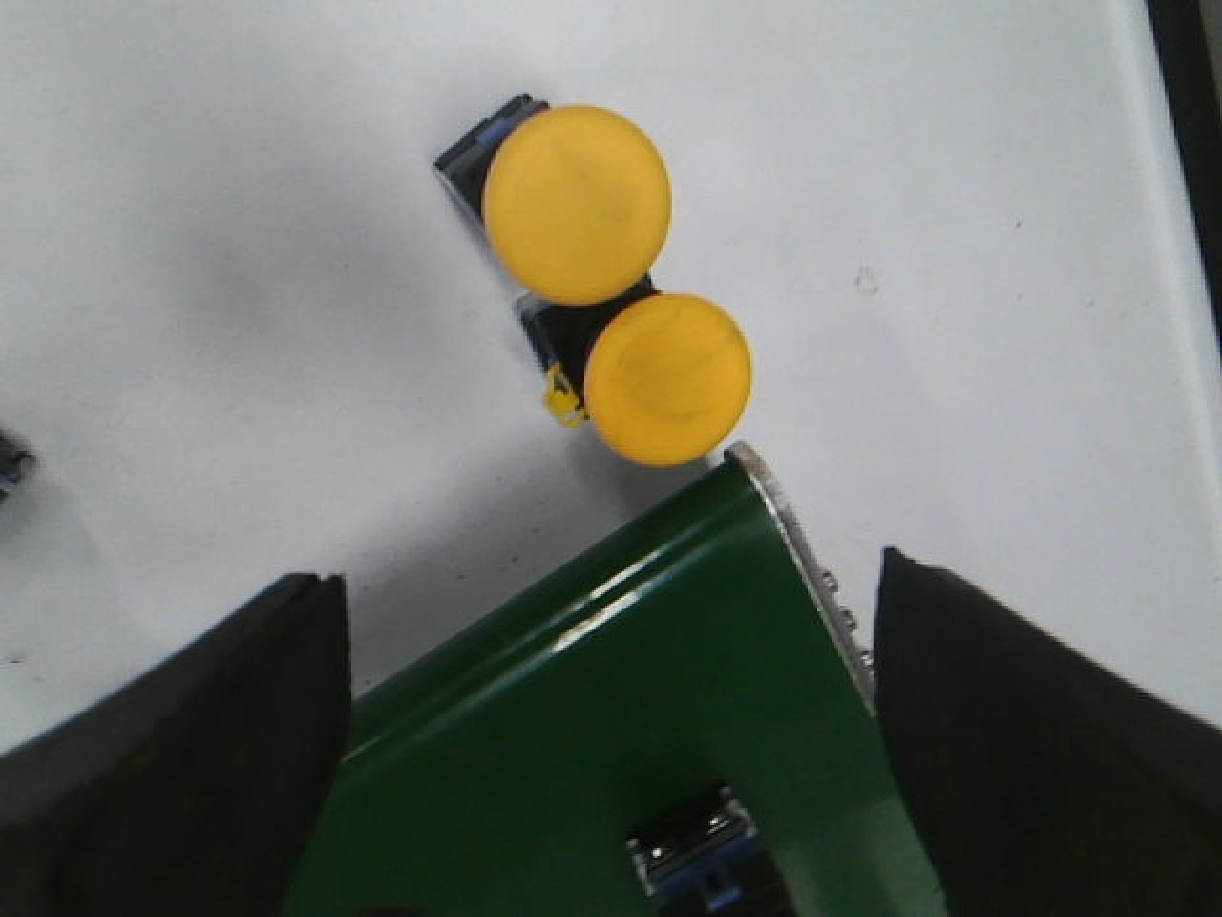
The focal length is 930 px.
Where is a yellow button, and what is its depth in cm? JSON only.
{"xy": [579, 186], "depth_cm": 18.4}
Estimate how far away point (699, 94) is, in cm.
26.1
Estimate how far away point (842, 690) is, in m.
0.24
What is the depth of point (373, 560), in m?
0.27
